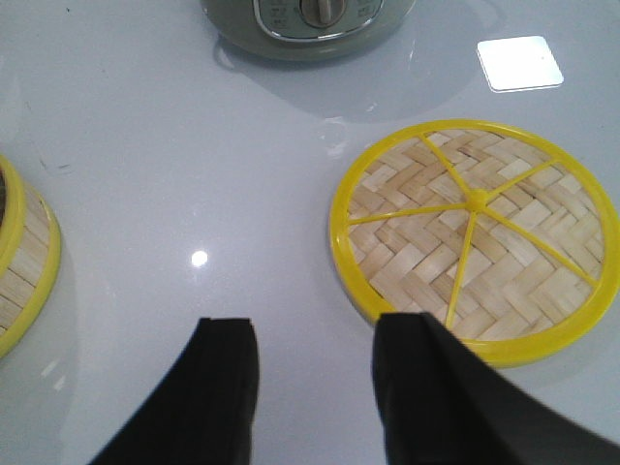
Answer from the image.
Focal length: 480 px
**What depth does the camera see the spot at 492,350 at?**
324 mm

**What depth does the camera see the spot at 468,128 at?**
427 mm

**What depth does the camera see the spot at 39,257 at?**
380 mm

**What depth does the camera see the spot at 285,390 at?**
338 mm

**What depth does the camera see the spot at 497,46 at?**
515 mm

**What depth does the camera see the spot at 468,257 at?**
344 mm

